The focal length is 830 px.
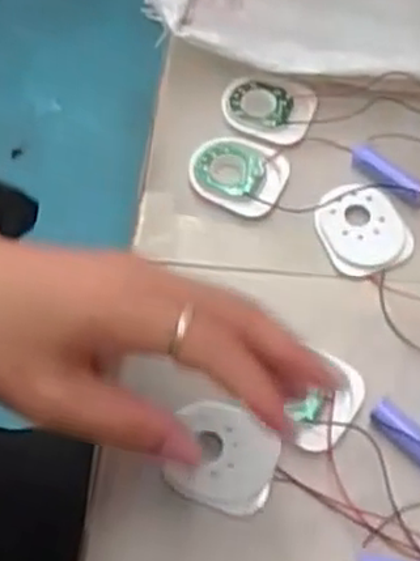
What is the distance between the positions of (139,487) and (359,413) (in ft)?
0.368

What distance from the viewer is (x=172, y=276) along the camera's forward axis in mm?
339

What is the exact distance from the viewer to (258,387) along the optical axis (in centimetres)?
33.7

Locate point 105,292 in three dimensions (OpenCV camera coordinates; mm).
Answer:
(-41, 4, 332)

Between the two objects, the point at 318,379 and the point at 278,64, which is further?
the point at 278,64

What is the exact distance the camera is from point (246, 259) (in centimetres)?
47.8

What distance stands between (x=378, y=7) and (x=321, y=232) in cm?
20.9

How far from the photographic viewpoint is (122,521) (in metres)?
0.412

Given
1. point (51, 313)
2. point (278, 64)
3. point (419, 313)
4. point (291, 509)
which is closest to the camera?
point (51, 313)

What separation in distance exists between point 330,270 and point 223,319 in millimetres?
153

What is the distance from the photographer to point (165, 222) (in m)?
0.489

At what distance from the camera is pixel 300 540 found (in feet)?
1.326

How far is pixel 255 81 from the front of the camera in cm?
53.3

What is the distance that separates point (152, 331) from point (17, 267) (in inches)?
2.65

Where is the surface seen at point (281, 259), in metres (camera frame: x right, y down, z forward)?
(0.041, -0.012, 0.476)

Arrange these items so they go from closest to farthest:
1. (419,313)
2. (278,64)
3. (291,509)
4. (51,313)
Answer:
(51,313), (291,509), (419,313), (278,64)

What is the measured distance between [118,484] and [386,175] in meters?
0.231

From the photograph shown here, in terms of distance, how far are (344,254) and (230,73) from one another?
14.8cm

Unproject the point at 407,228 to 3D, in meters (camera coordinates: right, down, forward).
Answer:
(0.115, -0.030, 0.480)

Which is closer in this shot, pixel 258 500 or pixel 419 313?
pixel 258 500

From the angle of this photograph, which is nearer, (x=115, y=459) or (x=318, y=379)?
(x=318, y=379)

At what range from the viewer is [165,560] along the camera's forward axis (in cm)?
40.7

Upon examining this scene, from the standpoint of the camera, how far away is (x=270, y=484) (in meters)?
0.416
